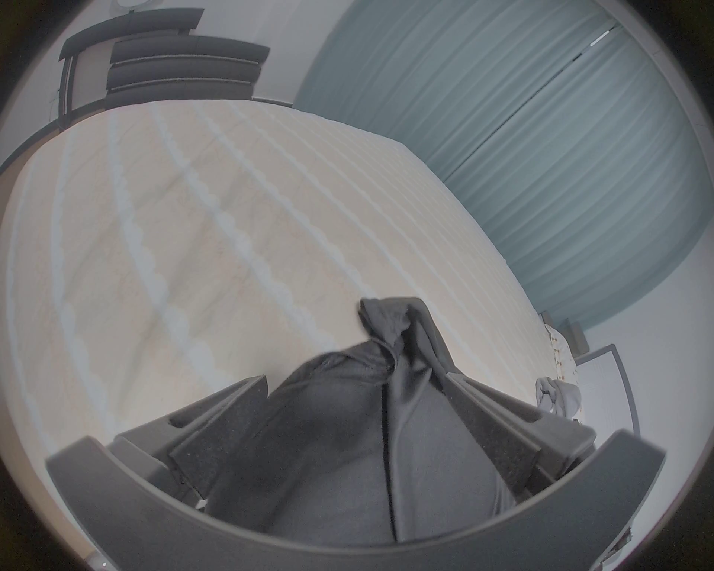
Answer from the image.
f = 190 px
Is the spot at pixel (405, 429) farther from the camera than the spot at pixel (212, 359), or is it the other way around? The spot at pixel (405, 429).
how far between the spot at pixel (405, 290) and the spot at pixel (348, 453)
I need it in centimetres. About 18.7 centimetres.
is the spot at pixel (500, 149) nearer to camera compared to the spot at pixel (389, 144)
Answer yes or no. No.
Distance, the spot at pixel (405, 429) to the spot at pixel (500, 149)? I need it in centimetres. About 150.2 centimetres.
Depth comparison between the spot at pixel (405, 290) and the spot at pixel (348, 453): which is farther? The spot at pixel (405, 290).
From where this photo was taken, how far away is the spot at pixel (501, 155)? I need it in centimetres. About 88.8 centimetres.
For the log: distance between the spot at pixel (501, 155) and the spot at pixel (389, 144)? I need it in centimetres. About 80.5 centimetres.
